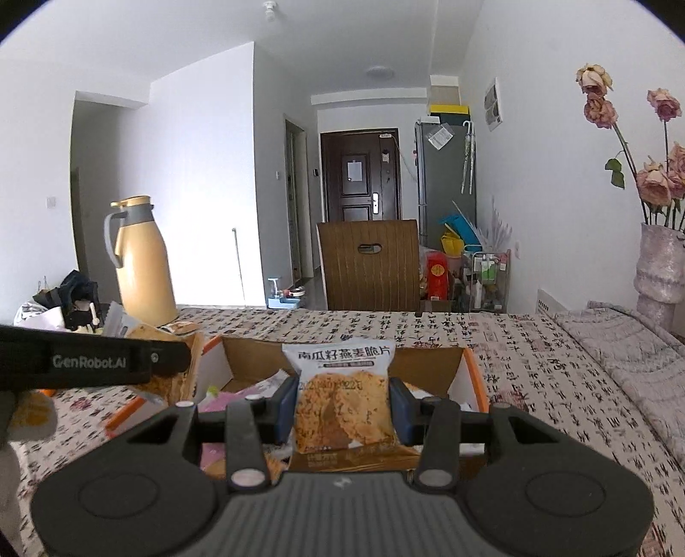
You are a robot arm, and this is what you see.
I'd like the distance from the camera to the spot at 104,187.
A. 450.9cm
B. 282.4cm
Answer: B
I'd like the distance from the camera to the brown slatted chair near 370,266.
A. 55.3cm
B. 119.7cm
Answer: B
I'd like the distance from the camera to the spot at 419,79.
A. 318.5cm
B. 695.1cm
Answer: A
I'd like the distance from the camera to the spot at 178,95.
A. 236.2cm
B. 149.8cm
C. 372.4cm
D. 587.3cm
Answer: A
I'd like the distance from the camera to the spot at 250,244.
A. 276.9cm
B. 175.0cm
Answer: A
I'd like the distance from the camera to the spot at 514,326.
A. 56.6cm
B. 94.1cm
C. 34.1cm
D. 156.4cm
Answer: A
